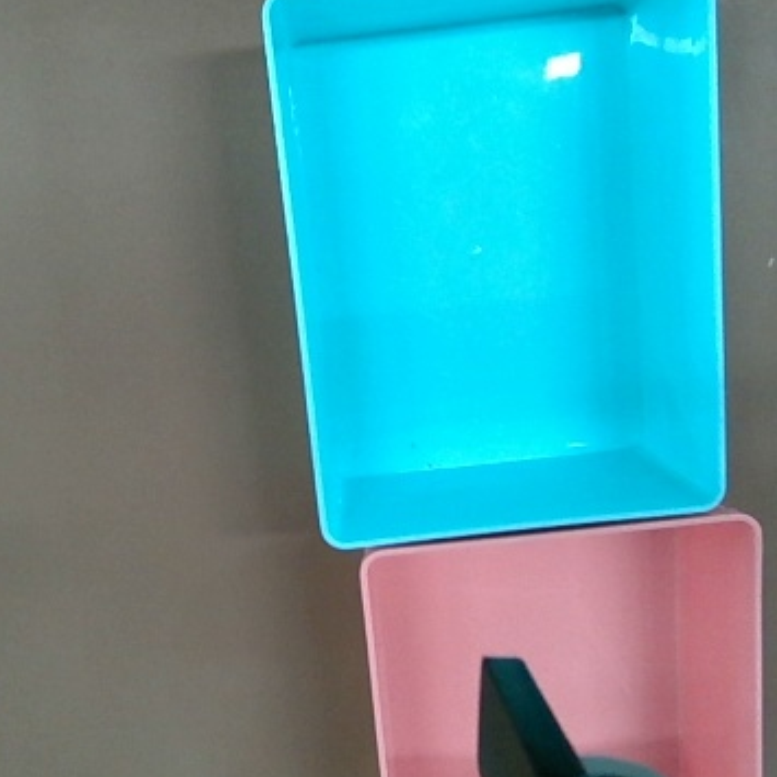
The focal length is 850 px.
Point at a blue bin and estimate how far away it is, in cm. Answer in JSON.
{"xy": [495, 128], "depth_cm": 56.2}
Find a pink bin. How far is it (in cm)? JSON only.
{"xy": [631, 620], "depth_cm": 60.8}
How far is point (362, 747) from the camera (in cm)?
63.4
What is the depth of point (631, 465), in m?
0.569
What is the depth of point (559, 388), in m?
0.589
